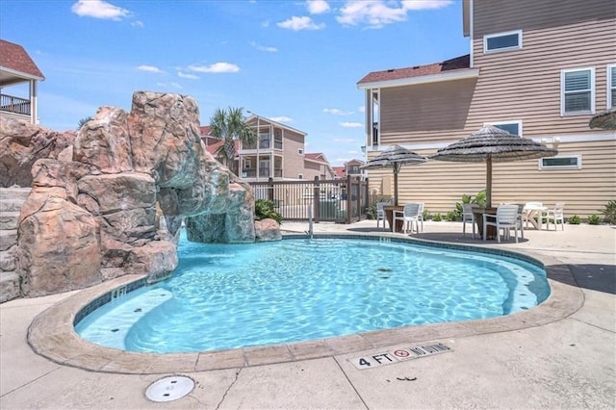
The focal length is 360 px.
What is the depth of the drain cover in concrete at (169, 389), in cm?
227.7
